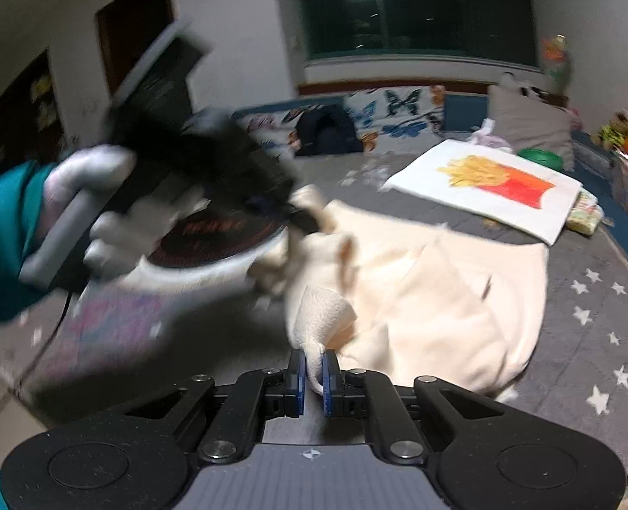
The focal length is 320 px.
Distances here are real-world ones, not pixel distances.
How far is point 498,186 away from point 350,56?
239.7 centimetres

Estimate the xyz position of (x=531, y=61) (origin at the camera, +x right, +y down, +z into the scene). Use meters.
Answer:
(1.885, -1.749, 1.945)

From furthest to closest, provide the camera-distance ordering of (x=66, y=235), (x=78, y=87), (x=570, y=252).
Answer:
(x=78, y=87), (x=570, y=252), (x=66, y=235)

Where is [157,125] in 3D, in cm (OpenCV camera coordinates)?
(-9.4, -8.0, 16.7)

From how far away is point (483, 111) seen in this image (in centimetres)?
165.0

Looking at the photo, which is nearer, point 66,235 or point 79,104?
point 66,235

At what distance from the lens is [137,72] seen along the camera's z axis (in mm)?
156

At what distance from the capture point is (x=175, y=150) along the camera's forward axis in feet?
0.591

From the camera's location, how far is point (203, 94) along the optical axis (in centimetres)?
211.8

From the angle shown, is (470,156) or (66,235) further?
(470,156)

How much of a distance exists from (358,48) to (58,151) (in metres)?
3.052

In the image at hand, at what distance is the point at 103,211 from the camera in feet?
0.561

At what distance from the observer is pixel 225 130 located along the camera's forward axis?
179mm

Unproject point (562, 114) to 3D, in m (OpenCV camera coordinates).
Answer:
(1.547, -0.922, 1.425)

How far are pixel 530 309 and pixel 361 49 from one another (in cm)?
277.3

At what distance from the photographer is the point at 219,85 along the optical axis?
2.062m

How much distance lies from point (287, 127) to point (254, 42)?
2.415ft

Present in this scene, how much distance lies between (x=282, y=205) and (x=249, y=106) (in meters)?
2.096

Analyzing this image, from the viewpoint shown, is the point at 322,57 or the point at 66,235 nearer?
the point at 66,235

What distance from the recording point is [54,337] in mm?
296

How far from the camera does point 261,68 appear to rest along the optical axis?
1.960 metres

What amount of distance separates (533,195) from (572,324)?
242 mm

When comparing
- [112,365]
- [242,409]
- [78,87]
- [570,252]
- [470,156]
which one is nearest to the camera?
[242,409]
